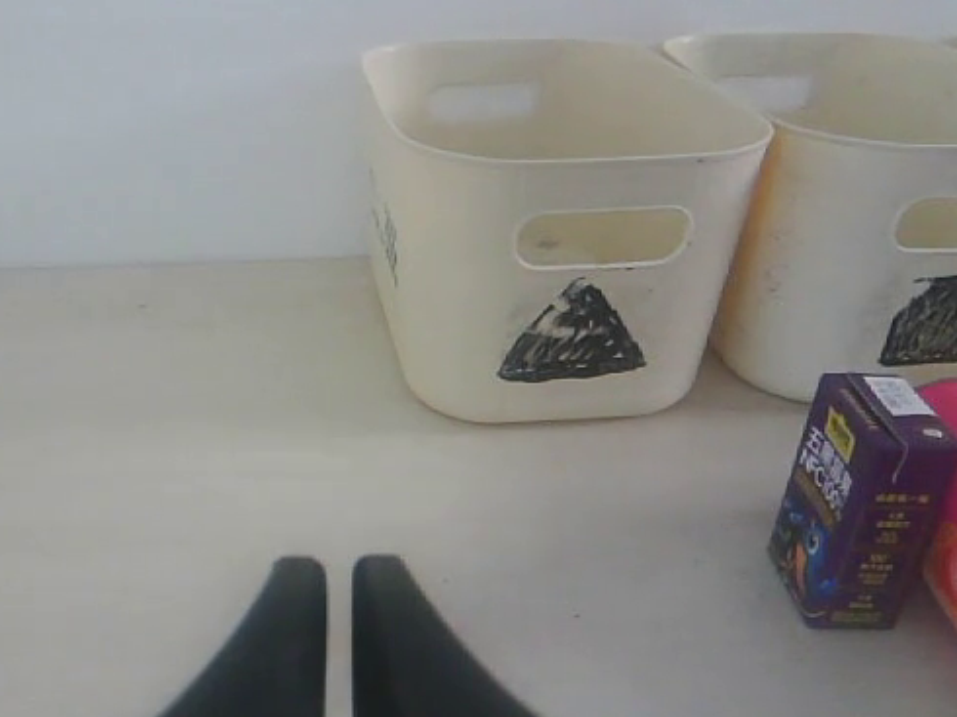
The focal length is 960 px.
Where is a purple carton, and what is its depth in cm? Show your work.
Position in the image: (862, 497)
Opposite edges: (826, 627), (902, 379)
Span in the image = sqrt((902 - 826)**2 + (627 - 379)**2) = 259 px
True span ~ 9.8 cm
Distance from the camera = focal length * true span / span in the image = 960 * 9.8 / 259 = 36.3 cm
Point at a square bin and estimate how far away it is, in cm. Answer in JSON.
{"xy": [838, 231], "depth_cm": 45.7}
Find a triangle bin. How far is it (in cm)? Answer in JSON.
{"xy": [561, 231], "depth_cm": 49.6}
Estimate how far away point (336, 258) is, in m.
0.697
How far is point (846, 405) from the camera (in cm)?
34.2
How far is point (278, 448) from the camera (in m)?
0.489
